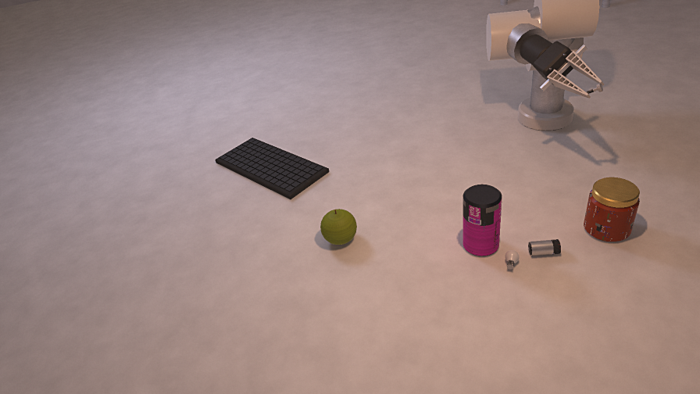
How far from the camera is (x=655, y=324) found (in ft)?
2.404

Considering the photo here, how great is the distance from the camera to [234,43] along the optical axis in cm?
208.4

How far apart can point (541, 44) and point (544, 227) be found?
0.360 m

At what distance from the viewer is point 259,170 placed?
3.963 ft

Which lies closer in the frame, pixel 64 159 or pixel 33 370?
pixel 33 370

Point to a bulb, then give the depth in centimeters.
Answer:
(512, 259), 85.2 centimeters

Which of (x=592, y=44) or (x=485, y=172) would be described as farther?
(x=592, y=44)

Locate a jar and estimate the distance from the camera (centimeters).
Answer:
(612, 209), 83.2 centimeters

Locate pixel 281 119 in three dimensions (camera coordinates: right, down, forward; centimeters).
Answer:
(-20.5, -23.3, 145.0)

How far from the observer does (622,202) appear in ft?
2.688

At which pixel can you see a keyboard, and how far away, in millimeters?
[273, 167], 1210 millimeters

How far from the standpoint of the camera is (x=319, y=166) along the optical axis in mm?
1180

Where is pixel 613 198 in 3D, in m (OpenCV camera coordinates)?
(0.451, 0.002, 0.828)

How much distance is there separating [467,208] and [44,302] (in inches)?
32.97

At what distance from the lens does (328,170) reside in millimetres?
1180

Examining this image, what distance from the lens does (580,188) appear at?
100.5 centimetres

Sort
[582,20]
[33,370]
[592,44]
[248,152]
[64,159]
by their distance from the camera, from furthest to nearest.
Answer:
1. [592,44]
2. [64,159]
3. [248,152]
4. [582,20]
5. [33,370]

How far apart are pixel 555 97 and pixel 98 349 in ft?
3.636

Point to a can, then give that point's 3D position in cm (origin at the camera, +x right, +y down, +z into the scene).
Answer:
(481,220), at (22.7, 4.0, 83.6)

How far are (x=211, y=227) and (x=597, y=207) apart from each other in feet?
2.548

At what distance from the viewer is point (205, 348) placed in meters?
0.815
